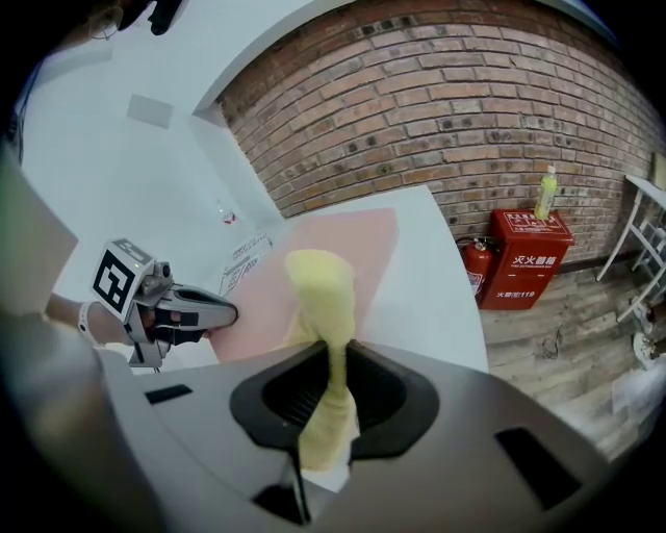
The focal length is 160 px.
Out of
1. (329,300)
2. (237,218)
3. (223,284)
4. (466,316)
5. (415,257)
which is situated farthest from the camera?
(237,218)

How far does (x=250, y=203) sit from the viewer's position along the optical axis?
0.70m

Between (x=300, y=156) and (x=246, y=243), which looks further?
(x=300, y=156)

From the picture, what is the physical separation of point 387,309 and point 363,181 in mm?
596

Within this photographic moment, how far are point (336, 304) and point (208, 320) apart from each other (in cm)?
17.3

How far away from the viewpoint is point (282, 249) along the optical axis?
0.30m

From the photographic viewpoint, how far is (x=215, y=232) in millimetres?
583

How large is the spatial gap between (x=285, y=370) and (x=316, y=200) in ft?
2.54

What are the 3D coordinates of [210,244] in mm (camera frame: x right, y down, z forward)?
(-538, -79, 568)

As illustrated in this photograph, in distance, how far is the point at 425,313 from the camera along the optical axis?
0.17 metres

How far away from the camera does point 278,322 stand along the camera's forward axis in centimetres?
16.6

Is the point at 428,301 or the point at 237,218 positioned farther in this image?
the point at 237,218

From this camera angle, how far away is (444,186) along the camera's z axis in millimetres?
533

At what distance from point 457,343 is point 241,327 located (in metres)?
0.26

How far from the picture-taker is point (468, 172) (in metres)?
0.46

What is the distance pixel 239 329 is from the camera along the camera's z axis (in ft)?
0.61

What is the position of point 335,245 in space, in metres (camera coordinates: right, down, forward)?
(-0.001, -0.027, 0.243)

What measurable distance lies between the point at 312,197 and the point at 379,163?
1.142 feet

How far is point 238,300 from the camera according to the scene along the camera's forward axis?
23.1 cm

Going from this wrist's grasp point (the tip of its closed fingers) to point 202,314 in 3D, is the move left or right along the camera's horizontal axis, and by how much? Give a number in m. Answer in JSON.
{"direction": "left", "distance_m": 0.156}

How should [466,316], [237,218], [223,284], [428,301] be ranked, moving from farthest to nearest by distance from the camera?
1. [237,218]
2. [223,284]
3. [428,301]
4. [466,316]

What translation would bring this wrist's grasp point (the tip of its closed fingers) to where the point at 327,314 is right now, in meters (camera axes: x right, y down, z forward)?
(0.000, -0.016, 0.003)

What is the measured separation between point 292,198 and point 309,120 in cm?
38.0

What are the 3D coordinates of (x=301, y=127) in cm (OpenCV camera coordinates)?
(-14.3, -54.9, 51.7)

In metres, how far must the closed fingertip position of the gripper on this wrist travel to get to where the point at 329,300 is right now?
0.03

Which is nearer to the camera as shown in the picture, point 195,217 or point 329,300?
point 329,300

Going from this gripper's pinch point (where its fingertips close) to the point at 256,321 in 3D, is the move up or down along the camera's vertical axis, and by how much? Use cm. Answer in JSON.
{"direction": "down", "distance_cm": 2.4}
